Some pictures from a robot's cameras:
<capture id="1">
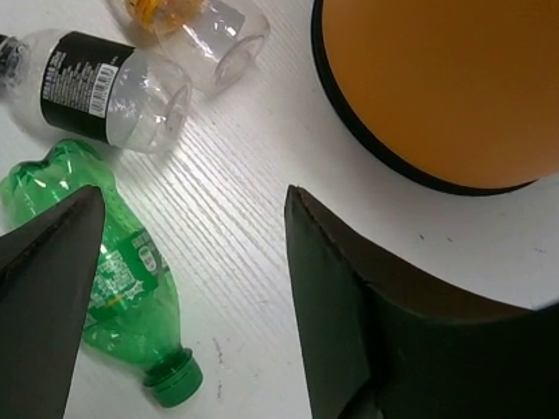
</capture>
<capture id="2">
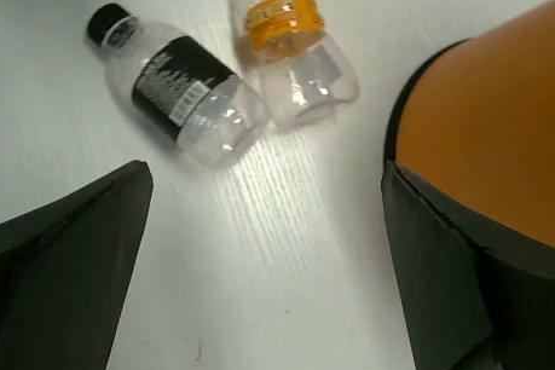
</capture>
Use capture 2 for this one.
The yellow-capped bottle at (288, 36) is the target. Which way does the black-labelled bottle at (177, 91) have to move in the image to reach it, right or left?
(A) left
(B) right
(B) right
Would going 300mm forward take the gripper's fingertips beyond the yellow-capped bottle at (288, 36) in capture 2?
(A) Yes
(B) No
(A) Yes
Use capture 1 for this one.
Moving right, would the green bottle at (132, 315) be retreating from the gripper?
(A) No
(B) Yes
(A) No
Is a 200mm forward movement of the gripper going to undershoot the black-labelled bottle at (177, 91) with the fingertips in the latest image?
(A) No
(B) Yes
(A) No
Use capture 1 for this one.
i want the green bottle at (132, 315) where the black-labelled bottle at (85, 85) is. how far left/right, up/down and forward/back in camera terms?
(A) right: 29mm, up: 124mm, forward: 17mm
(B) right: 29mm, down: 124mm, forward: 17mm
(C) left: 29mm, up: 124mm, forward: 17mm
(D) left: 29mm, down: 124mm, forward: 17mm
(C) left: 29mm, up: 124mm, forward: 17mm
